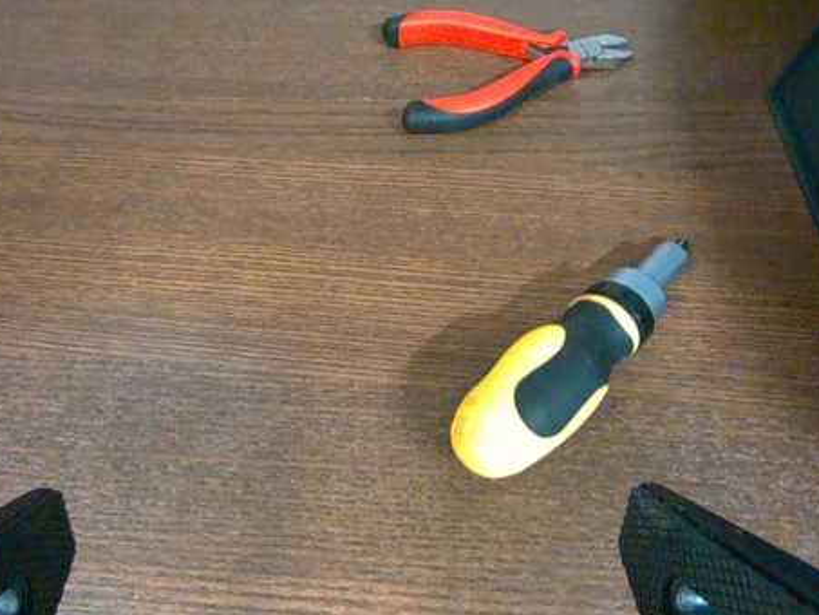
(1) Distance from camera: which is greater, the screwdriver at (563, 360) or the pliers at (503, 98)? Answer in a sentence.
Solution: The pliers, it's more distant.
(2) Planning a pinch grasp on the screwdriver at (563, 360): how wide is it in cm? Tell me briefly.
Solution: Around 2.6 centimeters across.
